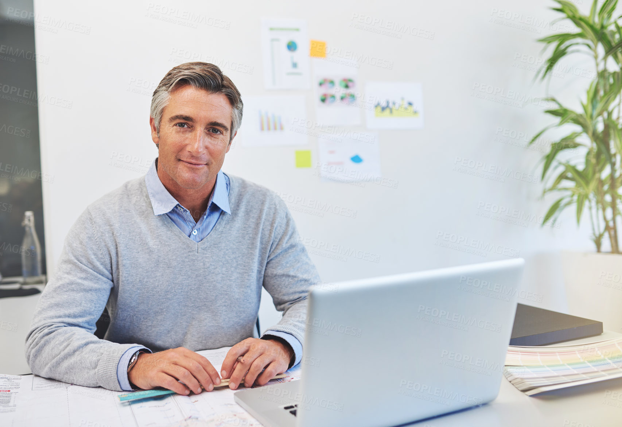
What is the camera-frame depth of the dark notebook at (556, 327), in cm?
117.6
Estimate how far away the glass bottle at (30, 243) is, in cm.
206.4
